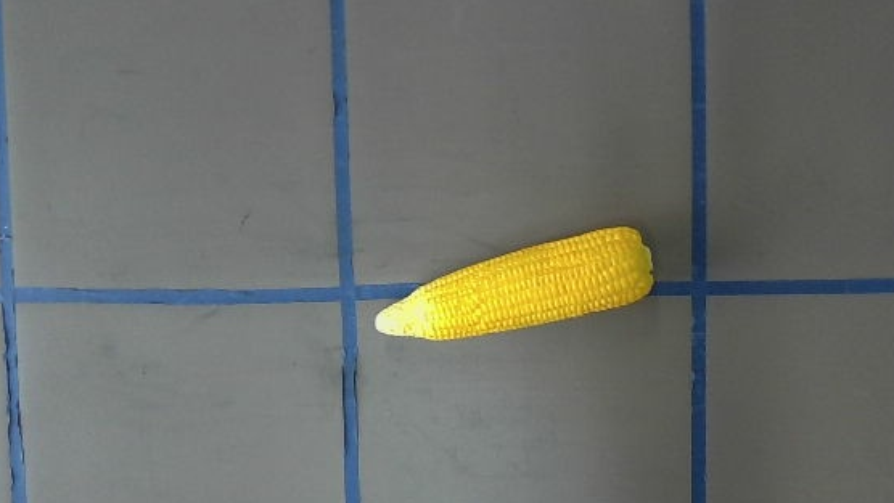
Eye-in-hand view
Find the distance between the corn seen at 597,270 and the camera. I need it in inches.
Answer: The corn seen at 597,270 has a depth from the camera of 18.2 in.
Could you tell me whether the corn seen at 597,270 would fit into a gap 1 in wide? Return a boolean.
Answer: False
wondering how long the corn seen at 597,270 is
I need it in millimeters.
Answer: Taking its longest dimension, the corn seen at 597,270 measures about 184 mm.
